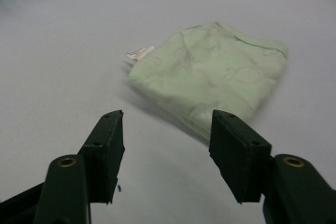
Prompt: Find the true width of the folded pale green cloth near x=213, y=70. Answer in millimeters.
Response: Roughly 97 millimeters

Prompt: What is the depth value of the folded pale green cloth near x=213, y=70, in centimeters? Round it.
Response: Roughly 18 centimeters

